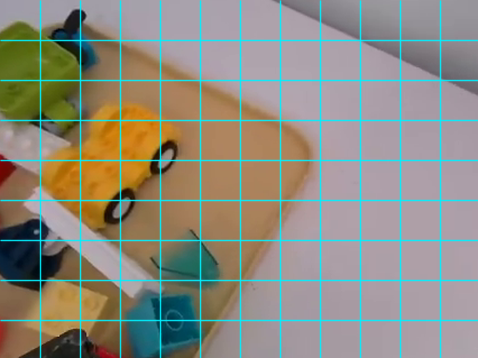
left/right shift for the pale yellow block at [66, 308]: Left 15 cm.
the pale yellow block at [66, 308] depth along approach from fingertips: 14 cm.
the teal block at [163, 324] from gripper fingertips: 20 cm.
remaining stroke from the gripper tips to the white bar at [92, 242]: 15 cm.
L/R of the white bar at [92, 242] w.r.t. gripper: Left.
